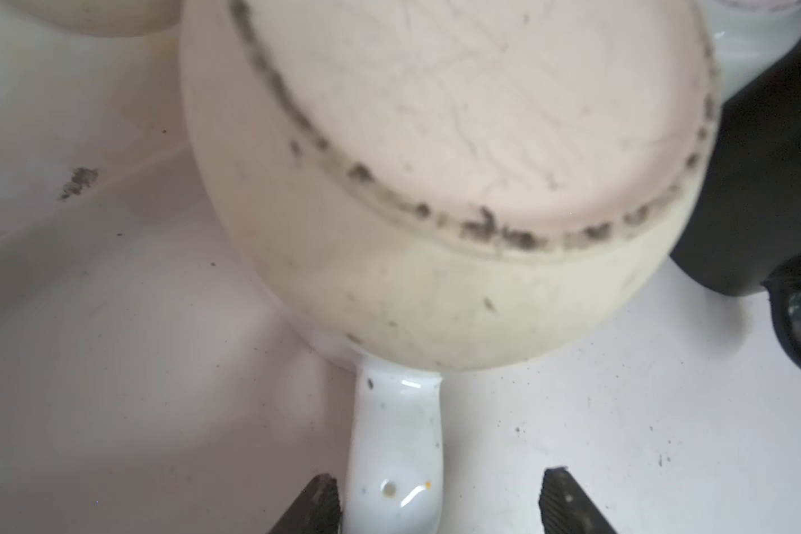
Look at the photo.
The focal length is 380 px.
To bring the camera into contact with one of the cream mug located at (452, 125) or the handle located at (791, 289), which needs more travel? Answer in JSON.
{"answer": "the handle"}

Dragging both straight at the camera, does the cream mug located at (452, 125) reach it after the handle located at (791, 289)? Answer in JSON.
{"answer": "no"}

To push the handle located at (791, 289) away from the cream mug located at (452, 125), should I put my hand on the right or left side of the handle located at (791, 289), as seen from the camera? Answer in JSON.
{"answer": "left"}

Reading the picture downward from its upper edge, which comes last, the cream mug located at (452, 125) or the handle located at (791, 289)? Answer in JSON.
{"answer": "the handle"}

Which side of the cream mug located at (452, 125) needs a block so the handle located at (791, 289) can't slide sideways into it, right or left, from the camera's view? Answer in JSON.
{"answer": "right"}

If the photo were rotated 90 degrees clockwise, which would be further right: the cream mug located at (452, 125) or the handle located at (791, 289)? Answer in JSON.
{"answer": "the cream mug"}

